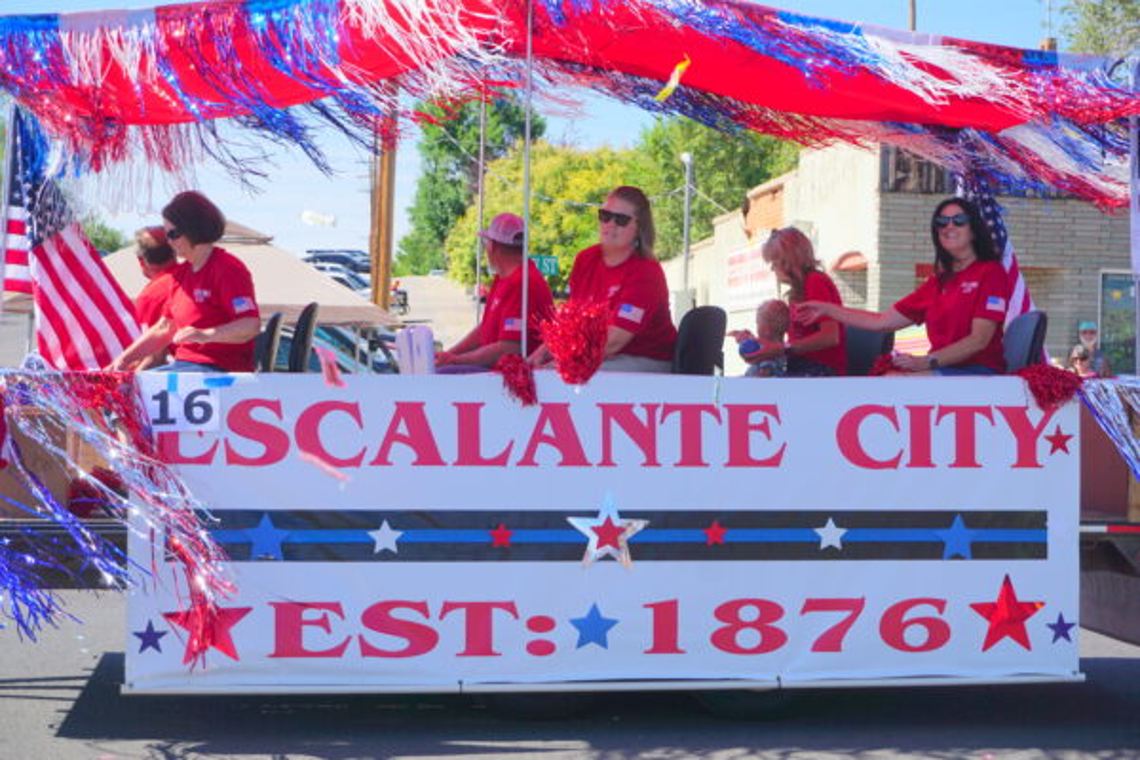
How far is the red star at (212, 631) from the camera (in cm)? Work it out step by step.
Edges: (163, 616), (251, 610)
Actual span: about 32.3 cm
Span in the image = sqrt((251 - 163)^2 + (616 - 610)^2) = 88 px
Focal length: about 1470 px
Distance from the camera = focal length * actual span / span in the image = 1470 * 32.3 / 88 = 539.6 cm
